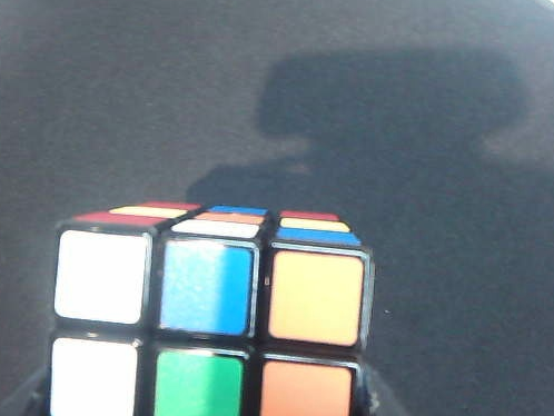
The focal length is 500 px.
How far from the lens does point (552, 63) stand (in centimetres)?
16.3

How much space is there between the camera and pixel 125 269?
8.8 cm

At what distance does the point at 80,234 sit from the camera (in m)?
0.09

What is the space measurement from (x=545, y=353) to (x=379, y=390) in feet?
0.33

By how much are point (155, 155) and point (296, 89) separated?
5.6 cm

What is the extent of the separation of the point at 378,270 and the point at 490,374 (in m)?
0.05

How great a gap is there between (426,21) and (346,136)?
4.6 cm

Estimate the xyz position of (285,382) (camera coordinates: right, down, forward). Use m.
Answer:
(0.001, 0.030, 0.088)

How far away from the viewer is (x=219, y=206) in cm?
16.1

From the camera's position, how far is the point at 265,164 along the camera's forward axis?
0.17 metres

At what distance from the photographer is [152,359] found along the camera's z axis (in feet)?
0.29

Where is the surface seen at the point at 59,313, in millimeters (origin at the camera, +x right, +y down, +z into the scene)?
(-38, 18, 89)

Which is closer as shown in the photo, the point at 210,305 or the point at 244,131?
the point at 210,305

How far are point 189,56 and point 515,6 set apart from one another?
0.11 m

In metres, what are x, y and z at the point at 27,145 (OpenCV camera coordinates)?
(-0.094, -0.024, 0.186)

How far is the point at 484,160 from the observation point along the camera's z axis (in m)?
0.17

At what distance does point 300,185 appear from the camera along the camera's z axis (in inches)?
6.83

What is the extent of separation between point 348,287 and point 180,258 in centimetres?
3.0

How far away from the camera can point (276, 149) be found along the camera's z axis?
174mm

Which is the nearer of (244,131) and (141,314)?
(141,314)

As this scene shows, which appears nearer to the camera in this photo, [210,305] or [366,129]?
[210,305]
